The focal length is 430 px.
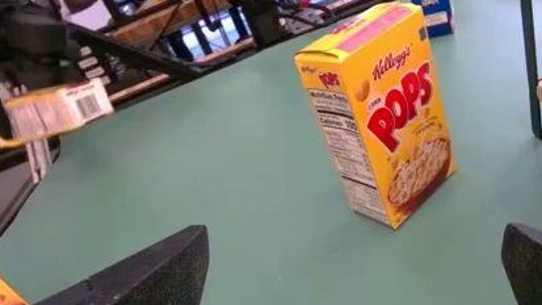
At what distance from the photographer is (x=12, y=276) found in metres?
0.43

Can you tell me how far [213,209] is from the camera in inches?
15.25

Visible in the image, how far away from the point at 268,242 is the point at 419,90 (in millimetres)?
154

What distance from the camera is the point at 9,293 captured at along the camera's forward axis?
32.7 cm

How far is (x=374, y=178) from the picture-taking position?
0.25m

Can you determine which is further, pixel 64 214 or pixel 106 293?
pixel 64 214

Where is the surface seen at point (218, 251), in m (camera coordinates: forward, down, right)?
(0.335, 0.077, -0.040)

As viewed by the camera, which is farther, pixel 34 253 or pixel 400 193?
pixel 34 253

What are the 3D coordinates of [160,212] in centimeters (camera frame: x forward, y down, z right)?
(42.3, 5.8, -10.4)

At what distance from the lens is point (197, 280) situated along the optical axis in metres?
0.10

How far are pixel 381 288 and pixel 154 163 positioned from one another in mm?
355

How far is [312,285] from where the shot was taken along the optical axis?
0.869ft

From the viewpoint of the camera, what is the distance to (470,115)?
0.35m

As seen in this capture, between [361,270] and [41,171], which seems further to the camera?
[41,171]

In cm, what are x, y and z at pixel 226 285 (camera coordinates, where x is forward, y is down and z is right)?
(29.9, 9.3, -3.0)

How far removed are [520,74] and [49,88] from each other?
50.3 cm

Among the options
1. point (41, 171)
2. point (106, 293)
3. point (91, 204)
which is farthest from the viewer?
point (41, 171)

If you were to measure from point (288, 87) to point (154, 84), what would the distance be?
1.051 feet

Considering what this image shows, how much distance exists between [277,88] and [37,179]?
362 millimetres

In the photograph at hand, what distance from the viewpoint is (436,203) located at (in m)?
0.28

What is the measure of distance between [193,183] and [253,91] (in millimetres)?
192

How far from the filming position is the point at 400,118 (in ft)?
0.82

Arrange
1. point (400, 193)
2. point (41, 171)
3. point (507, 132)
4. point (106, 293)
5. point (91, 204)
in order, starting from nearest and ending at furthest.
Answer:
point (106, 293)
point (400, 193)
point (507, 132)
point (91, 204)
point (41, 171)
